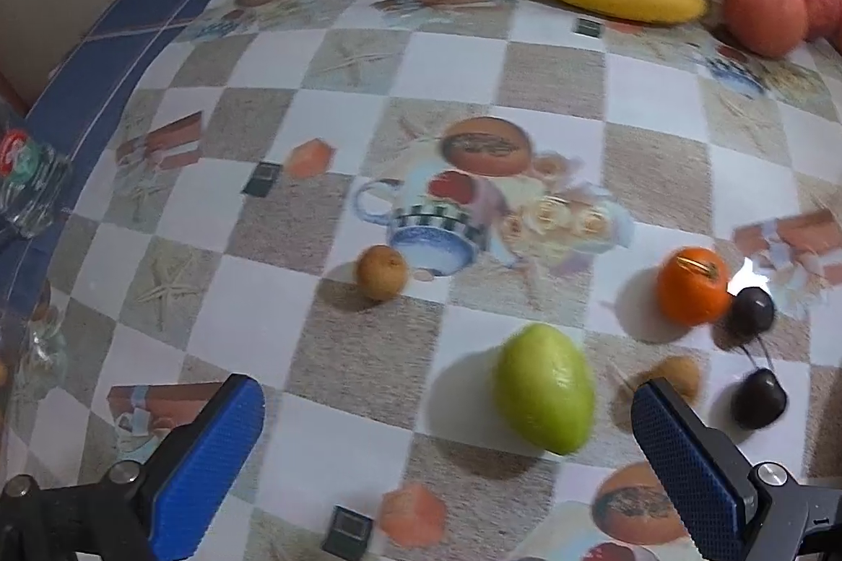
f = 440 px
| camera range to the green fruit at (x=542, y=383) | 152 mm |
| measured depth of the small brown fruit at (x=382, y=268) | 193 mm |
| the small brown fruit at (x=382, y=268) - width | 24 mm |
